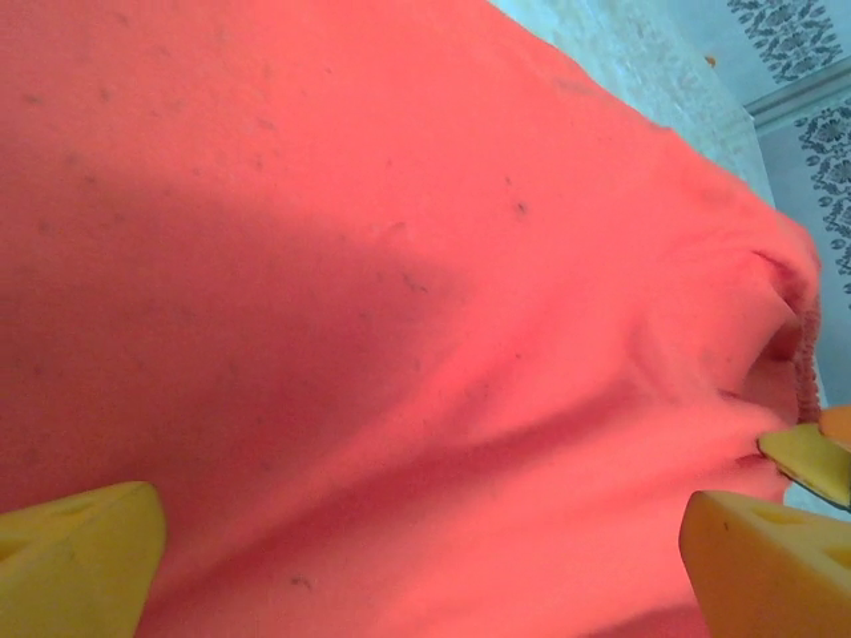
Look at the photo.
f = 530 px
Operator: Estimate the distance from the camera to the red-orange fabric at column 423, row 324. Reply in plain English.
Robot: I'd estimate 162 mm.
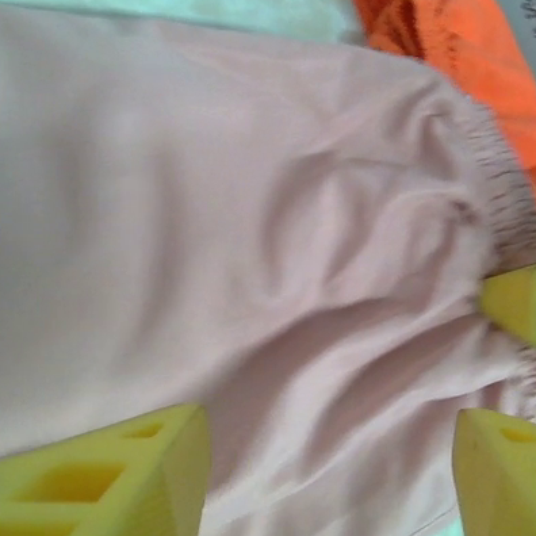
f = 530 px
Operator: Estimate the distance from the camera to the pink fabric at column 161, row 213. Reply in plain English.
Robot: I'd estimate 187 mm.
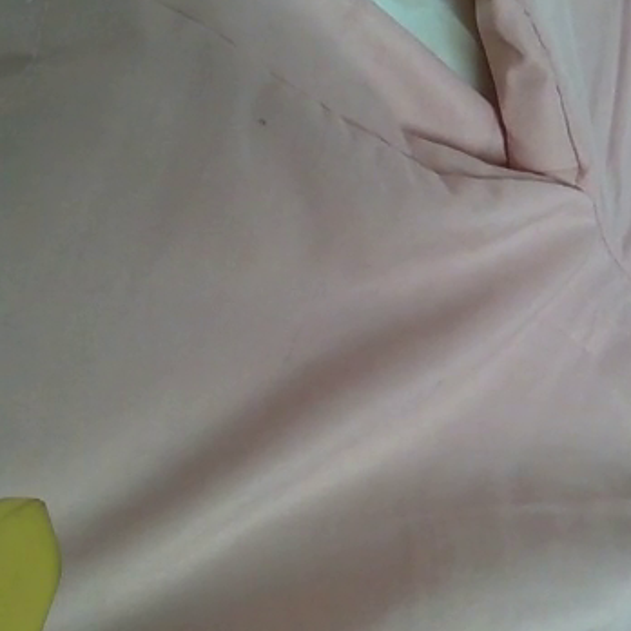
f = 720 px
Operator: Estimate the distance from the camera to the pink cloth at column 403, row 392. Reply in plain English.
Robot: I'd estimate 224 mm.
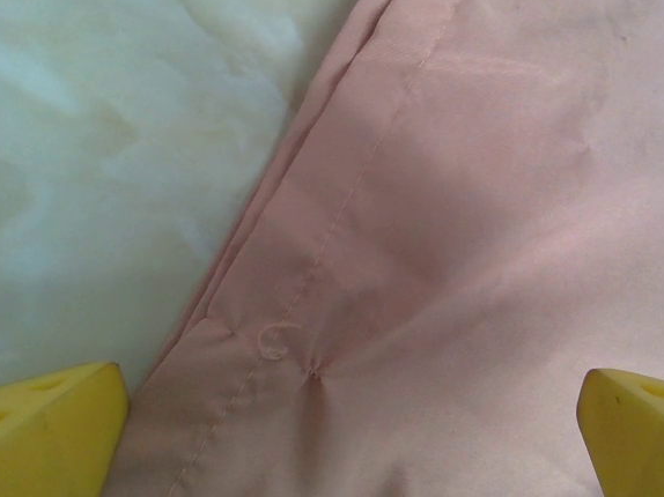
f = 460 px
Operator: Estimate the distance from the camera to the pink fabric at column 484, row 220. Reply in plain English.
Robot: I'd estimate 156 mm.
